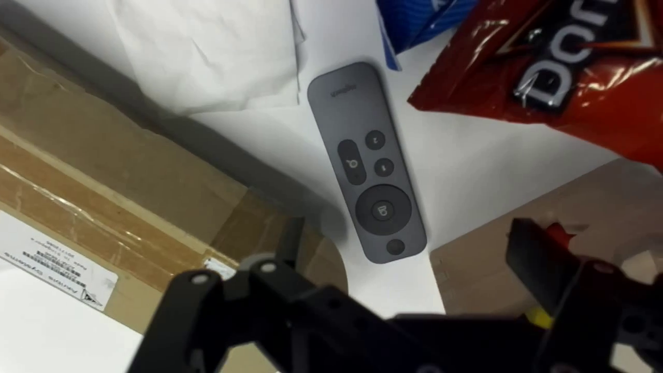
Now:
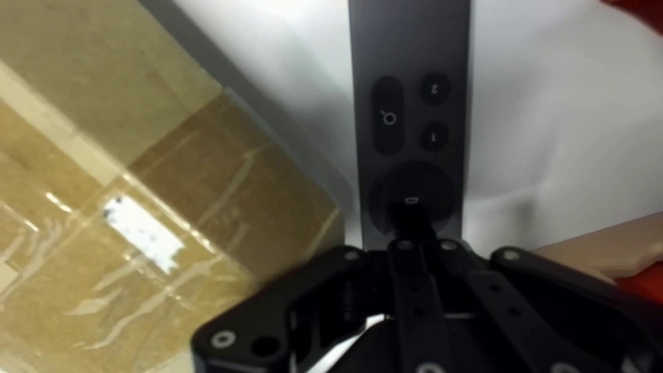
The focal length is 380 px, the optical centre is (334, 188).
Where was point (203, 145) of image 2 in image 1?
[243, 221]
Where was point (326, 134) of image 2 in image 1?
[318, 180]
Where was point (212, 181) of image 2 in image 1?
[251, 238]
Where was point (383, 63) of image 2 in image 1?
[338, 134]
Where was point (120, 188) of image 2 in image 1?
[209, 254]
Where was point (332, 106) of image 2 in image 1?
[317, 163]
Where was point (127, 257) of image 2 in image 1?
hidden
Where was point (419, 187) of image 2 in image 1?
[385, 200]
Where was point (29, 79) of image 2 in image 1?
[162, 217]
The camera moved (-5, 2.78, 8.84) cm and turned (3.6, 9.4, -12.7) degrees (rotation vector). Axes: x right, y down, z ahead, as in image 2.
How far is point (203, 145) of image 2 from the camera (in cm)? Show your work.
Same point in image 1: (243, 221)
Lens distortion: small
Corrected for the turn = (243, 221) rotated by (-3.6, -9.4, 12.7) degrees = (165, 218)
Shift in y = 218 − 145 = 73 px
Pixels from centre = 218 − 188 = 30 px
Depth = (focal length × move down − pixels from centre × move ahead) ÷ shift = (380 × 2.78 − 30 × 8.84) ÷ 73 = (1056.4 − 265.2) ÷ 73 = 791.2 ÷ 73 = 10.8 cm
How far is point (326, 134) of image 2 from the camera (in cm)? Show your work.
Same point in image 1: (318, 180)
Lens distortion: small
Corrected for the turn = (318, 180) rotated by (-3.6, -9.4, 12.7) degrees = (255, 193)
Shift in x = 255 − 326 = -71 px
Pixels from centre = 255 − 334 = -79 px
Depth = (focal length × move right − pixels from centre × move ahead) ÷ shift = (380 × (-5) − (-79) × 8.84) ÷ (-71) = (-1900 − (-698.36)) ÷ (-71) = -1201.64 ÷ (-71) = 16.9 cm
